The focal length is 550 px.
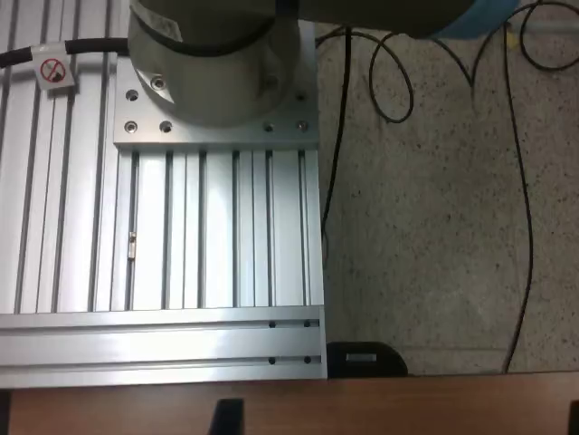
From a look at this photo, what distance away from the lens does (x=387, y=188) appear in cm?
128.7

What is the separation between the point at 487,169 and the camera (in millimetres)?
1307

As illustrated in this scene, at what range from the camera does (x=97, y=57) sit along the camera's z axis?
0.521 meters

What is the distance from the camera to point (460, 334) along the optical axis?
120.1 centimetres

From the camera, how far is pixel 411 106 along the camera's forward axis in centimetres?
134.3

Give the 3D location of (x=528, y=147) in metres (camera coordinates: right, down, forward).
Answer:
(0.571, -0.171, 1.327)

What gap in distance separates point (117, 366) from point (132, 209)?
0.133 m

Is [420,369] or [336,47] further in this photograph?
[336,47]

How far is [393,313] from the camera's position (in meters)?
1.209

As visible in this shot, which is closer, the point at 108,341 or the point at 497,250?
the point at 108,341

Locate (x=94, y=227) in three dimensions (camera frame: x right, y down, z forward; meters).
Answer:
(-0.168, 0.007, 0.481)

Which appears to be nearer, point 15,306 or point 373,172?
point 15,306

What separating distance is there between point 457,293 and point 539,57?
2.105ft

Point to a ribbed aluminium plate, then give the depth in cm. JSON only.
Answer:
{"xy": [180, 236], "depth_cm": 48.1}

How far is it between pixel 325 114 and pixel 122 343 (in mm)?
966

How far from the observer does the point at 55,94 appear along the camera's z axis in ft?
1.676

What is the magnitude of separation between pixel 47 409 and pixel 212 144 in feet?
0.833

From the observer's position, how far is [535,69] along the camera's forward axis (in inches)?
54.35
